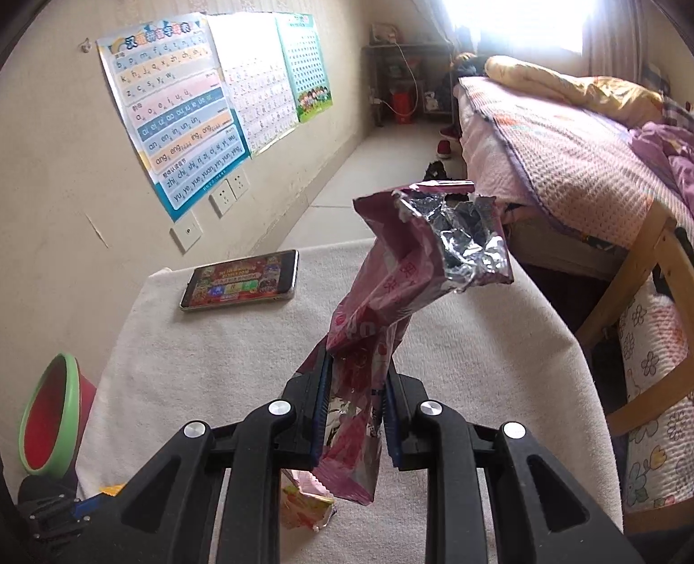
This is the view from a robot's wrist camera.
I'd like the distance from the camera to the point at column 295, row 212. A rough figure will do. I'd estimate 122cm.
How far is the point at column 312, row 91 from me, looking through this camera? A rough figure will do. Somewhere near 115cm.
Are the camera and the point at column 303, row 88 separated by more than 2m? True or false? False.
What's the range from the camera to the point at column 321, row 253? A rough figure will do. It's about 34cm away.
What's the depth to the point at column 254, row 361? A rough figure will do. It's about 25cm away.
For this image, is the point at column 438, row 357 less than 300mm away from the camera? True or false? True.
